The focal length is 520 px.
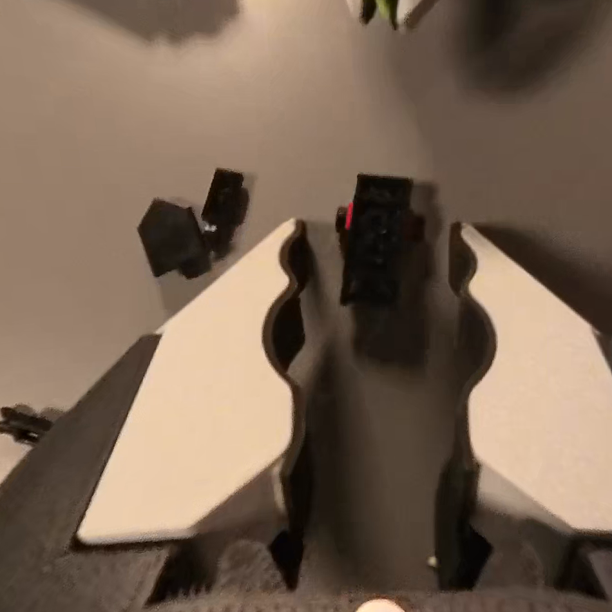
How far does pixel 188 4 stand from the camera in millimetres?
174

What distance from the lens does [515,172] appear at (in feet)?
0.511

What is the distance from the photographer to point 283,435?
0.077 meters

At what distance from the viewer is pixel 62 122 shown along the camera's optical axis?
168mm

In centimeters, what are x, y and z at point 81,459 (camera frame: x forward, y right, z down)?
(7.8, -2.9, 2.1)

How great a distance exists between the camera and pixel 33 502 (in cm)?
7.3

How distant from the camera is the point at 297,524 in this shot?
13.8cm

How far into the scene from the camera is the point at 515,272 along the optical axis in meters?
0.105

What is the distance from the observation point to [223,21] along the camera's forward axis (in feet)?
0.563

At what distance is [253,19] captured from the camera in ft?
0.562

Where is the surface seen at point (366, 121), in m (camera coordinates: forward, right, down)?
(0.162, 0.021, -0.060)
